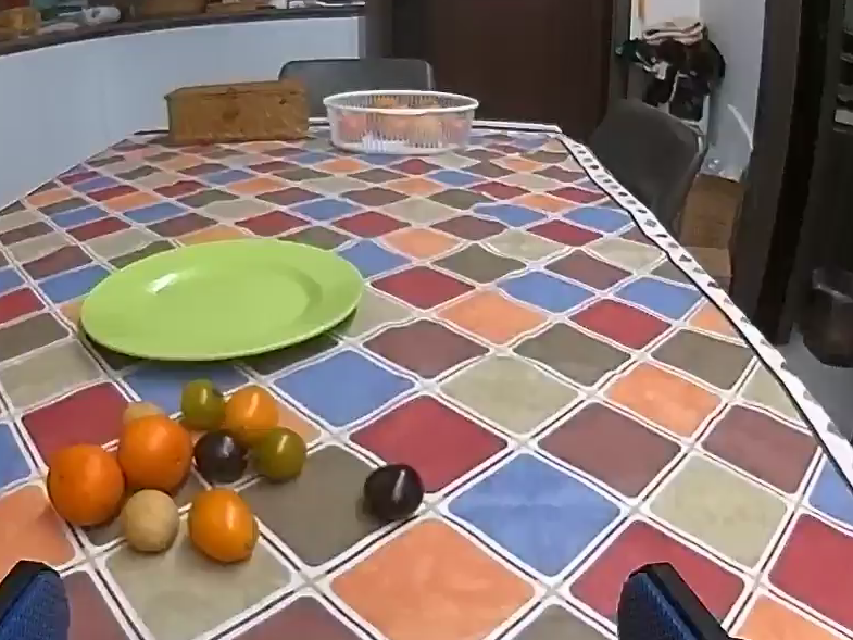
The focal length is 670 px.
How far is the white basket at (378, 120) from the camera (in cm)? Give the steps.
Real span: about 23.6 cm
Edges: (328, 122), (473, 122)
Apparent span = 473 - 328 = 145 px
Distance = focal length * real span / apparent span = 670 * 23.6 / 145 = 109.0 cm
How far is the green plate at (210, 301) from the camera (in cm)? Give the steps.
Real span: about 21.9 cm
Edges: (80, 318), (361, 282)
Apparent span = sqrt((361 - 80)^2 + (318 - 282)^2) = 283 px
Distance = focal length * real span / apparent span = 670 * 21.9 / 283 = 51.8 cm
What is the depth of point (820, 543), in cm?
27.8
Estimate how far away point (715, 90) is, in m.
1.927
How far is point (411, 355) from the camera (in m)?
0.456
